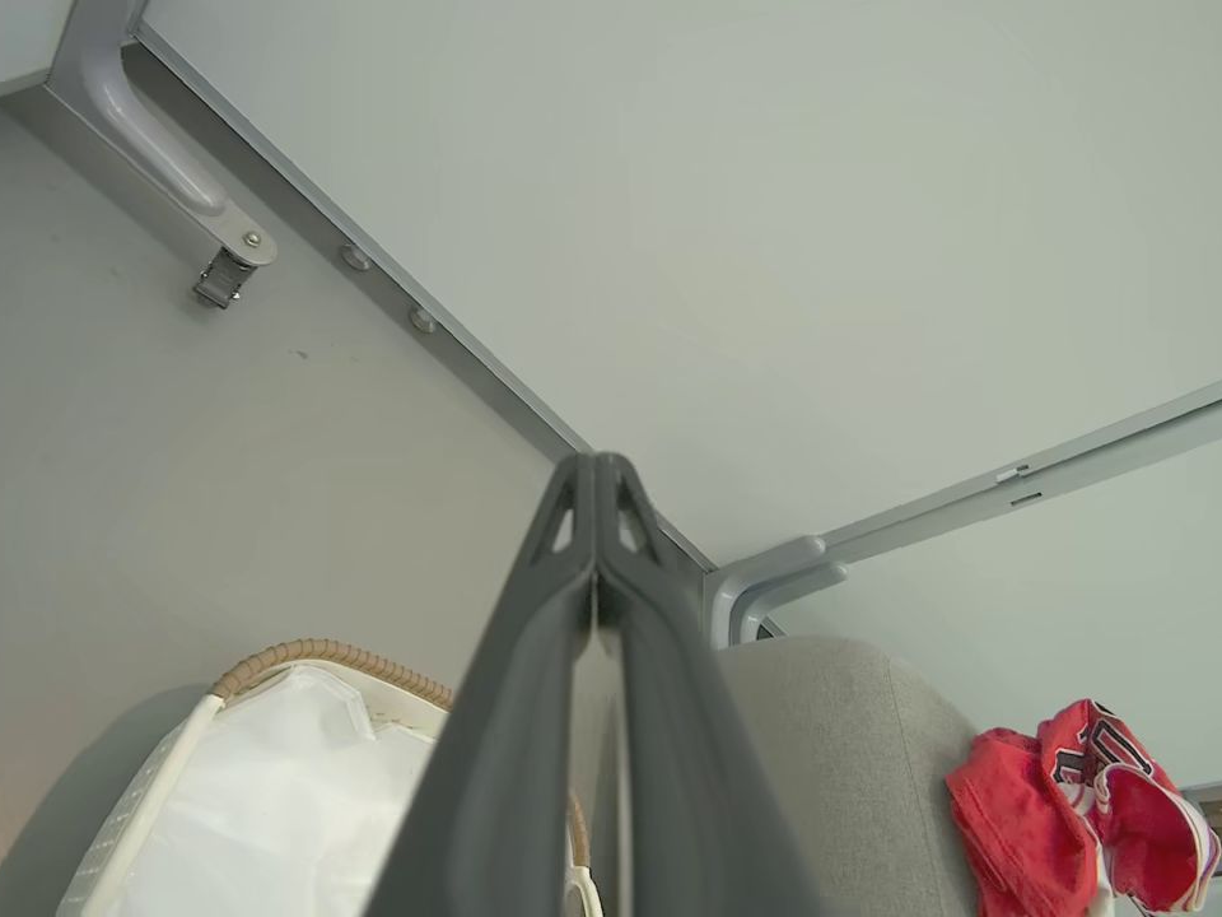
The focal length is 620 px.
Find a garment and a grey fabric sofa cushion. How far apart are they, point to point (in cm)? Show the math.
Garment: pixel (1081, 829), depth: about 44.8 cm
Grey fabric sofa cushion: pixel (861, 736), depth: about 55.1 cm
Gap in the image plane: about 13.3 cm
Depth gap = 55.1 - 44.8 = 10.3 cm
Distance = sqrt(gap in the image plane^2 + depth gap^2) = sqrt(13.3^2 + 10.3^2) = 16.8 cm
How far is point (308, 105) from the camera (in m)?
0.58
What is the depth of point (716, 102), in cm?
53.5
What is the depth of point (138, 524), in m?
0.47
